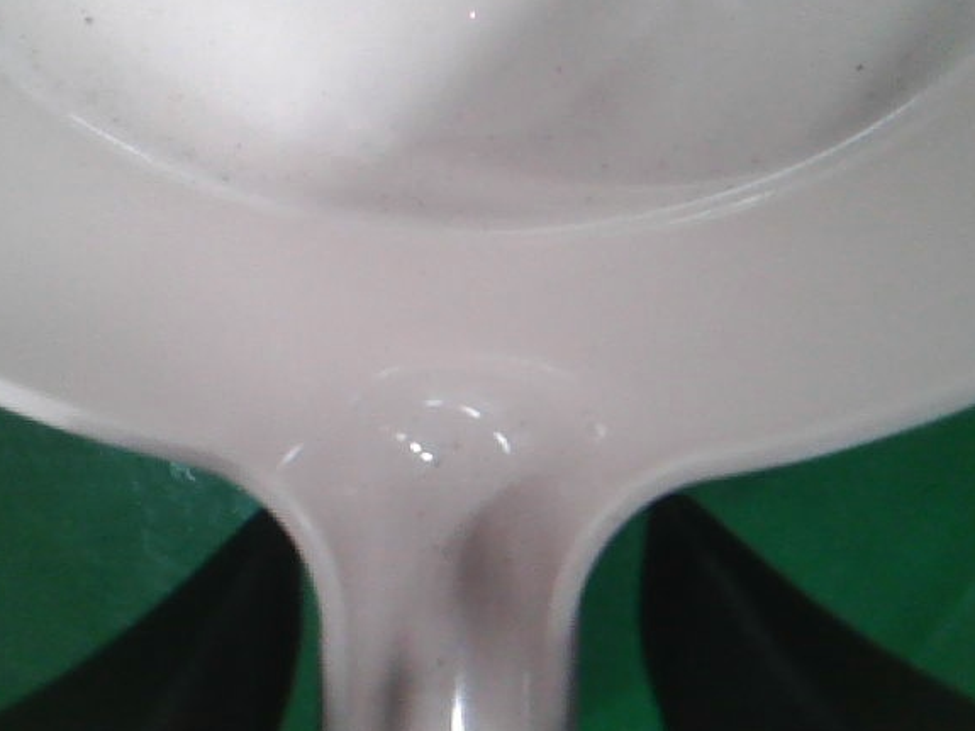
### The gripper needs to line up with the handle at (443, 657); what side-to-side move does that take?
Left by 0.4 centimetres.

